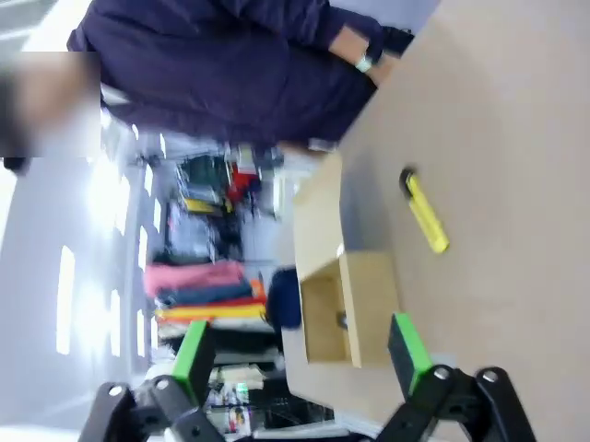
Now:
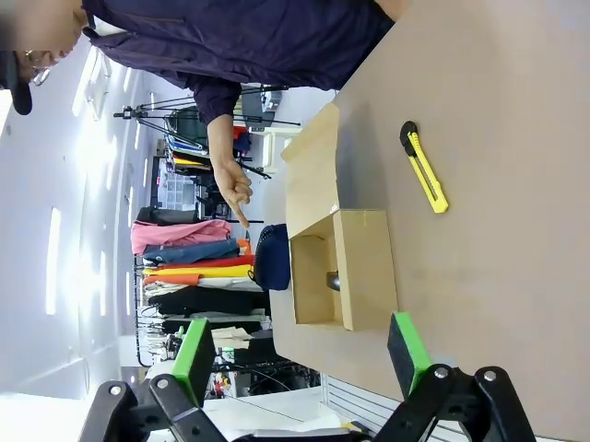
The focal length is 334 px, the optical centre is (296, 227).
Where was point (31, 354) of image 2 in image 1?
[44, 390]
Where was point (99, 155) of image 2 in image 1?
[111, 197]
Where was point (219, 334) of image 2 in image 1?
[233, 374]
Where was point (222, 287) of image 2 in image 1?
[235, 329]
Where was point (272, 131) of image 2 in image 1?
[282, 177]
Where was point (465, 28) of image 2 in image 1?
[454, 73]
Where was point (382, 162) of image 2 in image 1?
[384, 205]
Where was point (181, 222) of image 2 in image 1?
[193, 263]
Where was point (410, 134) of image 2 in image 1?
[409, 178]
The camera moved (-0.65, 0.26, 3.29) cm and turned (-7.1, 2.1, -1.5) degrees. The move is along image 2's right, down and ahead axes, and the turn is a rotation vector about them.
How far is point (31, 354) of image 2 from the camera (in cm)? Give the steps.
Match in image 1: (44, 390)
Lens distortion: too large to triangulate
Depth by eye ≈ 216.2 cm
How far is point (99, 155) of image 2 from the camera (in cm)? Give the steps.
Match in image 1: (111, 197)
Lens distortion: too large to triangulate
Depth by eye ≈ 449.5 cm
